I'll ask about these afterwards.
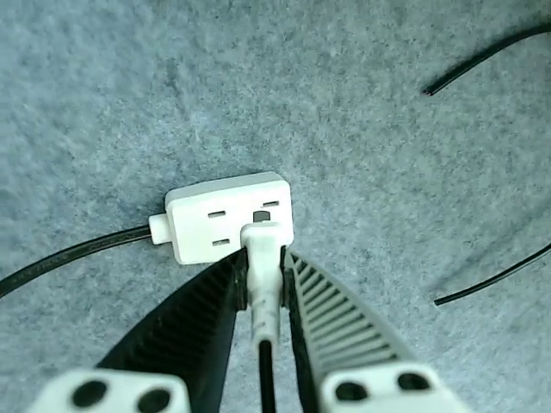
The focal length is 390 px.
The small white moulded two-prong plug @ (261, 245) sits 134 millimeters from the camera.
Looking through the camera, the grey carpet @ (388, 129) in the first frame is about 183 millimeters away.
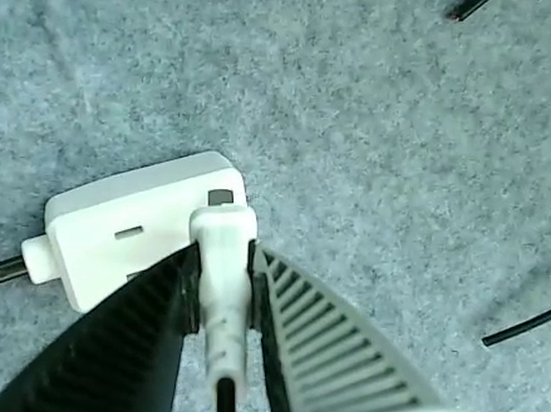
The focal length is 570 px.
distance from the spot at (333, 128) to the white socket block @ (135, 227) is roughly 65 millimeters
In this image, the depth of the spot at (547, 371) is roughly 244 millimeters.
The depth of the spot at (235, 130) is 157 millimeters.
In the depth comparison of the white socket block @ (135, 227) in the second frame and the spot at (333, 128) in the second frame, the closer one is the white socket block @ (135, 227) in the second frame.
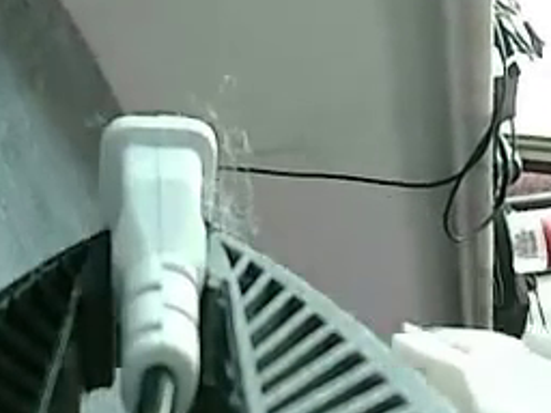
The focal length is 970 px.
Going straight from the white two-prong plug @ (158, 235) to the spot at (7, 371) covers 26 millimeters.
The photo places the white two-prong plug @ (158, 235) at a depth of 119 millimeters.
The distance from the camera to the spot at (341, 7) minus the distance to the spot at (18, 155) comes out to 135 millimeters.
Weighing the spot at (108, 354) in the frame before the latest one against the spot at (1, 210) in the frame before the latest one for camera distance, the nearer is the spot at (108, 354) in the frame before the latest one.
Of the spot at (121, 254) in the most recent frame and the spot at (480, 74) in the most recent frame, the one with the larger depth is the spot at (480, 74) in the most recent frame.
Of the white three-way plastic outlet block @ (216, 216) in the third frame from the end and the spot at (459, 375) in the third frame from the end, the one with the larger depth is the spot at (459, 375) in the third frame from the end.
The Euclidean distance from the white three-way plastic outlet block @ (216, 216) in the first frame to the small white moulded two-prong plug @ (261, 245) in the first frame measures 28 millimeters.
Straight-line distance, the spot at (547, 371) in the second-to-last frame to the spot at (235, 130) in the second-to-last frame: 174 millimeters.
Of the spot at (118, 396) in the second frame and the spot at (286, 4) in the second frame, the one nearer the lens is the spot at (118, 396) in the second frame.
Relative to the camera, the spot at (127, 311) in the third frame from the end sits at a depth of 173 millimeters.
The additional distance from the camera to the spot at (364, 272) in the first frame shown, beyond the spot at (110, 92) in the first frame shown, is 65 millimeters.
